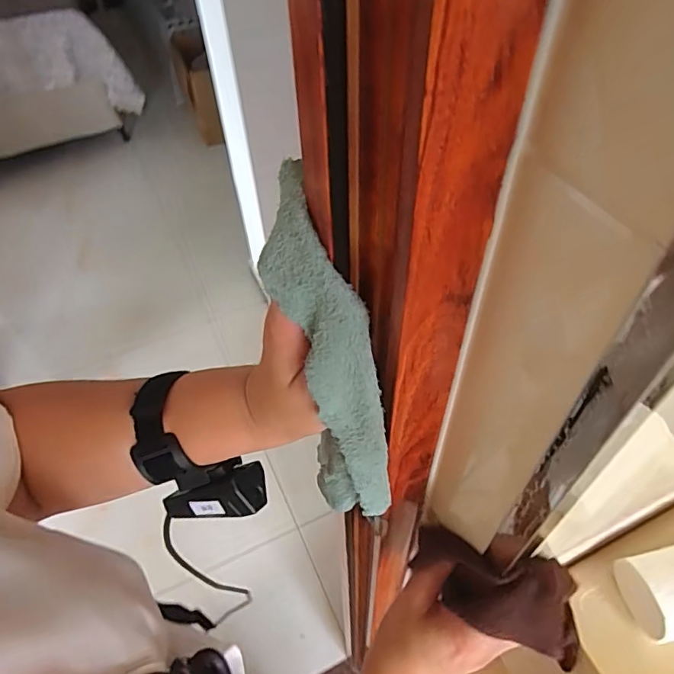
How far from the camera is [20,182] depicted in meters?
2.393

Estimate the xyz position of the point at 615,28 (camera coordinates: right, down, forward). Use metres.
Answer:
(0.070, -0.078, 0.133)

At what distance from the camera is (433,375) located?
26.5cm

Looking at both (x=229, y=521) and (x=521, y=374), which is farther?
(x=229, y=521)

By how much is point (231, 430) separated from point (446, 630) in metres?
0.195

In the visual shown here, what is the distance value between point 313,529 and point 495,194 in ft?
4.400

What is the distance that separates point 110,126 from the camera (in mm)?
2557

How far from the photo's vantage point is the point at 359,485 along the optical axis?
0.314 meters

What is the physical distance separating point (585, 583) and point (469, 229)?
1.270ft

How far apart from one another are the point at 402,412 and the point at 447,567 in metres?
0.159

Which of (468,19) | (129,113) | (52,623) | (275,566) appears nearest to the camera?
(468,19)

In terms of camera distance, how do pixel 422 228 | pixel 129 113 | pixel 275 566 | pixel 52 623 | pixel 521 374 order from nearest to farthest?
pixel 422 228 < pixel 52 623 < pixel 521 374 < pixel 275 566 < pixel 129 113

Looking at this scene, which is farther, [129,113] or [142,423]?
[129,113]

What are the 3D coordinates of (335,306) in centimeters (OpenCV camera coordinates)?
(-0.1, -1.4, 23.5)

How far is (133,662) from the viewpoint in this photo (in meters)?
0.238

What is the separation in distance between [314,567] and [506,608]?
1143 millimetres

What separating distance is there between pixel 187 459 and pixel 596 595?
1.175ft

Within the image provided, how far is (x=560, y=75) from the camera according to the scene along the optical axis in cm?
14.6

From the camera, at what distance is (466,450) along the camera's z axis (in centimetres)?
38.7

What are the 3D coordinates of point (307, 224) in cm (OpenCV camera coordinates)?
(-1.3, -4.9, 22.7)

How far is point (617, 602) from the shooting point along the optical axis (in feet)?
1.425

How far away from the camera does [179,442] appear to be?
1.039 feet

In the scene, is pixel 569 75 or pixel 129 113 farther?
pixel 129 113
